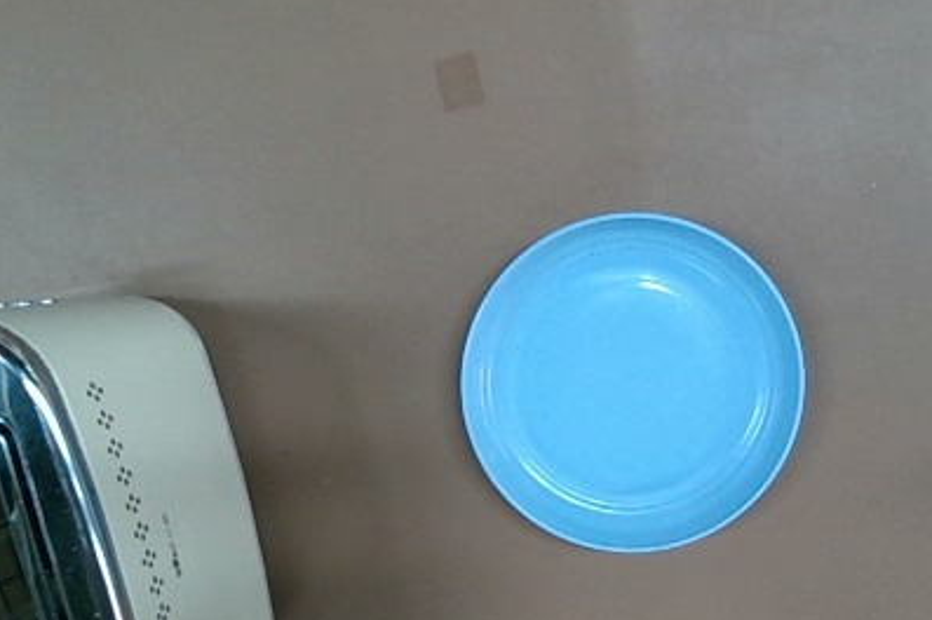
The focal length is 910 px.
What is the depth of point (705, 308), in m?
0.54
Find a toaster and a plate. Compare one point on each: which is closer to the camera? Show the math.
Toaster: pixel (36, 440), depth: about 36.9 cm
Plate: pixel (632, 358), depth: about 54.1 cm
Depths: 36.9 < 54.1
Answer: toaster
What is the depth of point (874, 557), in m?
0.57
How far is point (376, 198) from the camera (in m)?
0.53
